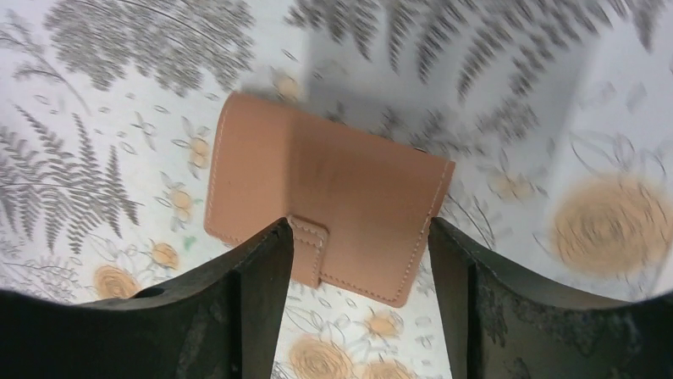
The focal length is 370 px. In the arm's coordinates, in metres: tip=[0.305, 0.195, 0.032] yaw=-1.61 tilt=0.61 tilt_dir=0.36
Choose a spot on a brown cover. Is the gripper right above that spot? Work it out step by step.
Brown cover: pixel (355, 187)
Going straight down, the gripper lands at: (365, 216)
Offset right in the picture ≈ -0.005 m
Offset up in the picture ≈ 0.013 m
Picture right, in the arm's axes = (cos(yaw), sin(yaw)) = (cos(-1.61), sin(-1.61)) = (-0.039, -0.999)
Picture up, in the arm's axes = (-sin(yaw), cos(yaw)) = (0.999, -0.039)
Move = offset right × picture right + offset up × picture up = -0.005 × (-0.039, -0.999) + 0.013 × (0.999, -0.039) = (0.013, 0.004) m
Target = tip + move = (0.305, 0.195) + (0.013, 0.004) = (0.318, 0.199) m
Distance to move = √(0.013² + 0.004²) = 0.014 m
Lined up (within 0.02 m)? 0.014 < 0.02, so yes
